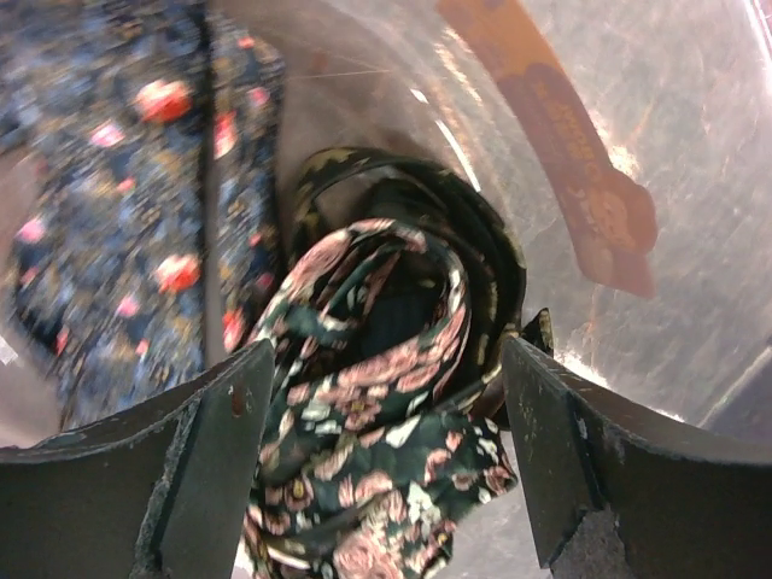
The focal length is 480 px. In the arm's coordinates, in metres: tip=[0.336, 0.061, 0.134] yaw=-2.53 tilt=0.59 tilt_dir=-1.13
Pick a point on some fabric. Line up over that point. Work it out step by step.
Fabric: at (113, 85)
Going straight down, the gripper lands at: (368, 273)
Offset right in the picture ≈ -0.108 m
Offset up in the picture ≈ 0.088 m
Picture right, in the arm's axes = (cos(yaw), sin(yaw)) = (cos(-2.53), sin(-2.53)) = (-0.819, -0.574)
Picture up, in the arm's axes = (-sin(yaw), cos(yaw)) = (0.574, -0.819)
Move = offset right · picture right + offset up · picture up = -0.108 · (-0.819, -0.574) + 0.088 · (0.574, -0.819) = (0.139, -0.010) m
Goal = tip + move = (0.336, 0.061) + (0.139, -0.010) = (0.475, 0.051) m
Length of the move = √(0.139² + (-0.010)²) = 0.139 m
Lined up already (within 0.02 m)? 0.139 ≥ 0.02, so no
